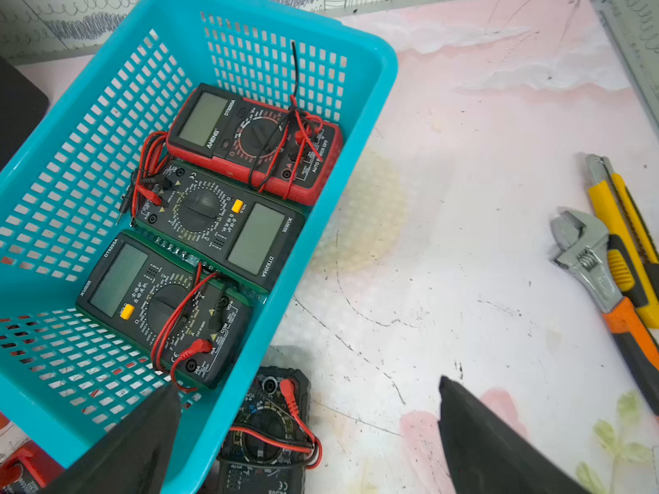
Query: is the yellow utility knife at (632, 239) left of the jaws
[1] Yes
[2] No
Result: 2
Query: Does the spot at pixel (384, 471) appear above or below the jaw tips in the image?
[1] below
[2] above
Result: 1
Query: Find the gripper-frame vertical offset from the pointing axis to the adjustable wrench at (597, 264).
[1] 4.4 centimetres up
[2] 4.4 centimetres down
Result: 2
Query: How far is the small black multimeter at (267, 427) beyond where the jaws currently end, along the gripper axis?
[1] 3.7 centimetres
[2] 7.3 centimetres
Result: 2
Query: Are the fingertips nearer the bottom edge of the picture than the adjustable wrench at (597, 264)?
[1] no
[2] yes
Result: 2
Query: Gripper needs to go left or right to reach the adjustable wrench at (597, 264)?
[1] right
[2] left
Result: 1
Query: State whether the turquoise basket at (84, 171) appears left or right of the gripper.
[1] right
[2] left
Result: 2
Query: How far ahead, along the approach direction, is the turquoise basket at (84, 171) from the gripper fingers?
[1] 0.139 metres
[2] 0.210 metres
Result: 2
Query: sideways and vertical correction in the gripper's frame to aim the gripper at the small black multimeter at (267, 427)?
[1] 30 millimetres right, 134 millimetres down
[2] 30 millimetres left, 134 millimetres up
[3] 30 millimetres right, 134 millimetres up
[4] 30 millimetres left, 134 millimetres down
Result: 4
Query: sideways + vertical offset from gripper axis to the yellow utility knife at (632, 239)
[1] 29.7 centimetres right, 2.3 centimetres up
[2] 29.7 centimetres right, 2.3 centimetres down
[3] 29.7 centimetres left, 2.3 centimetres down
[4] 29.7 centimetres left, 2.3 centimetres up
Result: 2
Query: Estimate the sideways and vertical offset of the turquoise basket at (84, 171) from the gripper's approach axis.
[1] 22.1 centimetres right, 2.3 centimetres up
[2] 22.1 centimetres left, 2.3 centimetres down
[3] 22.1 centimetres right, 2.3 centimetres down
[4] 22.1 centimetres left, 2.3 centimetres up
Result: 4
